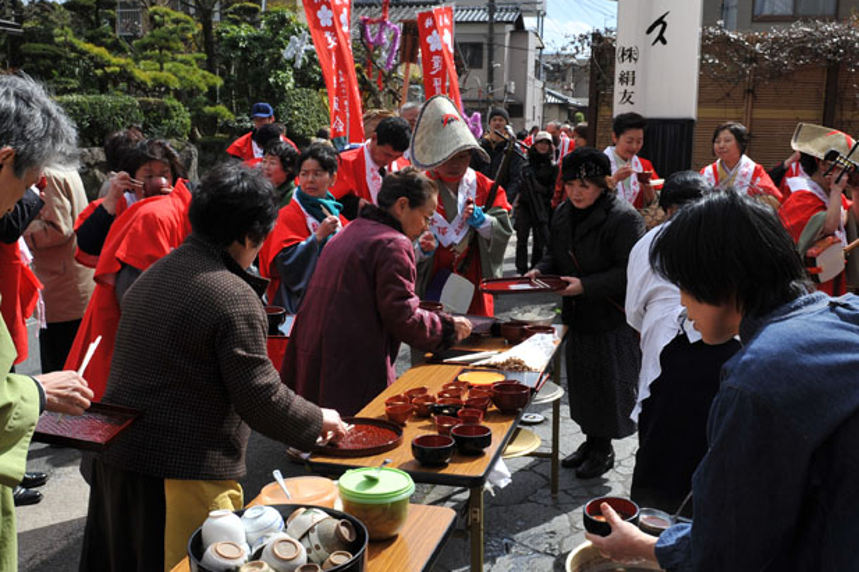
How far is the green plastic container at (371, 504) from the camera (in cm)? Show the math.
Endpoints: (338, 488), (414, 488)
True size ≈ 22.0 cm
Size in pixels = 414 − 338 = 76 px
Focal length ≈ 840 px
Distance from the camera = focal length × true size / size in pixels = 840 × 22.0 / 76 = 243.2 cm
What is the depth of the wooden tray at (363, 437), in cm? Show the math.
Endpoints: (320, 447), (397, 446)
True size ≈ 27.6 cm
Size in pixels = √((397 − 320)² + (447 − 446)²) = 77 px
Distance from the camera = focal length × true size / size in pixels = 840 × 27.6 / 77 = 301.1 cm
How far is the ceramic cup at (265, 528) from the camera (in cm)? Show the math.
Endpoints: (245, 541), (282, 517)
True size ≈ 11.4 cm
Size in pixels = √((282 − 245)² + (541 − 517)²) = 44 px
Distance from the camera = focal length × true size / size in pixels = 840 × 11.4 / 44 = 217.6 cm
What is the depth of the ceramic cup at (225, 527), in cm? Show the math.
Endpoints: (201, 529), (244, 530)
True size ≈ 10.9 cm
Size in pixels = √((244 − 201)² + (530 − 529)²) = 43 px
Distance from the camera = focal length × true size / size in pixels = 840 × 10.9 / 43 = 212.9 cm
